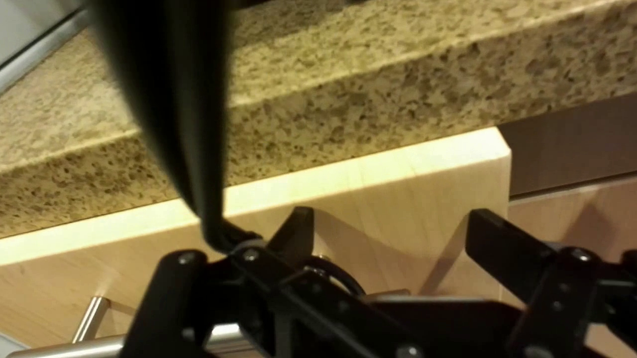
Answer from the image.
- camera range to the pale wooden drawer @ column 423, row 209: 15.2 cm.
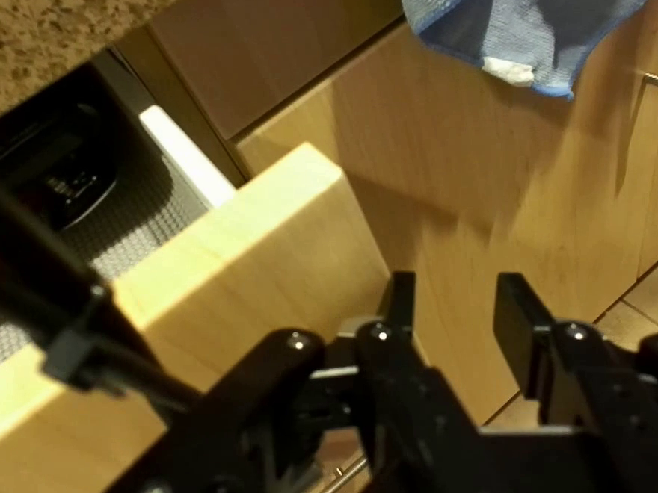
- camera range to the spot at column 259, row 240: 13.7 cm.
